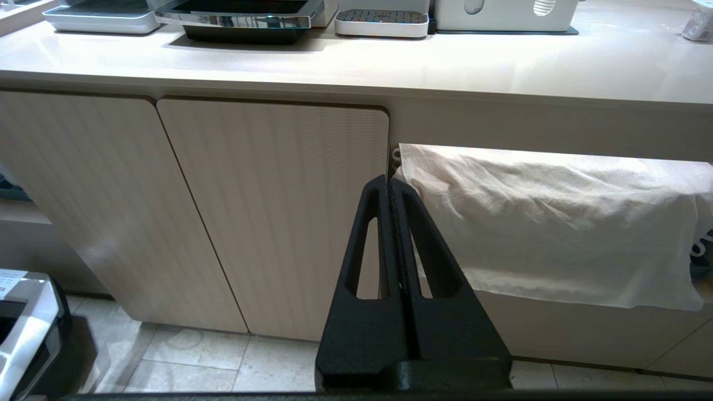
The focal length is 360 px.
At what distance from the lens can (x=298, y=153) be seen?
66.3 cm

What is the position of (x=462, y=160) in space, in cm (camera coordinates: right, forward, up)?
(26.0, 90.3, 11.2)

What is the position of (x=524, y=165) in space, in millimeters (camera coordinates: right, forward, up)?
(411, 896, 99)

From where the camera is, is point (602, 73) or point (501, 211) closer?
point (602, 73)

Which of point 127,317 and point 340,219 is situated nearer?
point 340,219

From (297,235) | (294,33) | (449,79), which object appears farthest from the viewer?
(297,235)

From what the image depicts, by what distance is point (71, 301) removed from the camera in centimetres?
132.0

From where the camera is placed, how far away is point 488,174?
2.940 ft

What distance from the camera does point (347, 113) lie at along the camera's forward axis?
596mm

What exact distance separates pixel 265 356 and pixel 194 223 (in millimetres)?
564

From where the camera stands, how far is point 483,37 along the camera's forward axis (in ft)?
2.434

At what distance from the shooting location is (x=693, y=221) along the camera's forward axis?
31.74 inches

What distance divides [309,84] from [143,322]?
1.134 m

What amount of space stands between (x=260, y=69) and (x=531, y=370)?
3.777ft

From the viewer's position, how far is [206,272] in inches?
38.43

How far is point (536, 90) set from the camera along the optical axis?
1.832ft

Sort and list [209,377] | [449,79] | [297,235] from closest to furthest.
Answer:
[449,79], [297,235], [209,377]

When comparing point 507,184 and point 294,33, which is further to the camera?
point 507,184

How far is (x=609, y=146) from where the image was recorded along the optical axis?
591mm

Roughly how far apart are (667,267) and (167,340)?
4.752 feet

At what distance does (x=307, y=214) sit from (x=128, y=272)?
2.061 feet

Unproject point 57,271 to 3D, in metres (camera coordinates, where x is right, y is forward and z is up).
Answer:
(-1.073, 1.279, -0.237)

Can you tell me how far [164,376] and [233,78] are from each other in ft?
3.328
